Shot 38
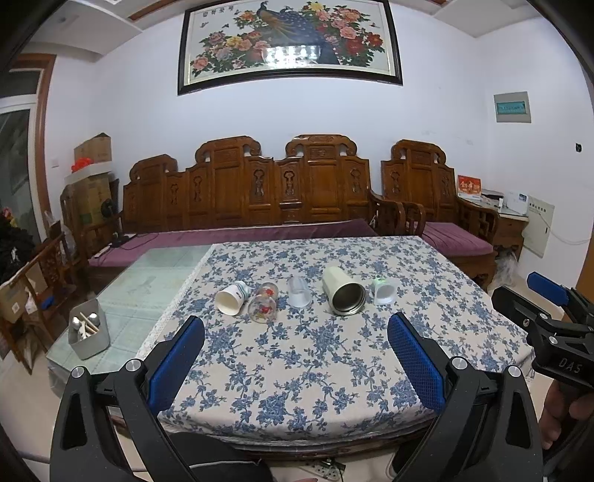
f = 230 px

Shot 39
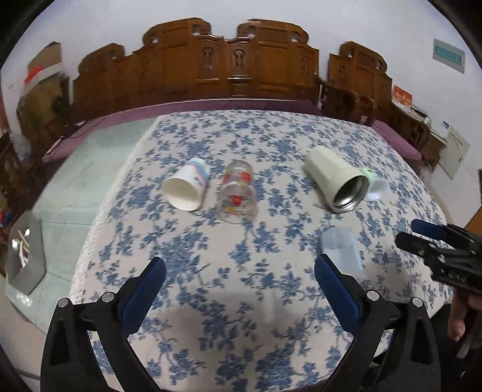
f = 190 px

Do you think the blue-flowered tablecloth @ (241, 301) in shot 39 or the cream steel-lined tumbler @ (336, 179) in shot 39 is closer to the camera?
The blue-flowered tablecloth is closer.
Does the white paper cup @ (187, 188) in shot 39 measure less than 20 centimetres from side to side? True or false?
True.
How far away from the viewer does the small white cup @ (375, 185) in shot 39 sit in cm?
Maybe 33 centimetres.
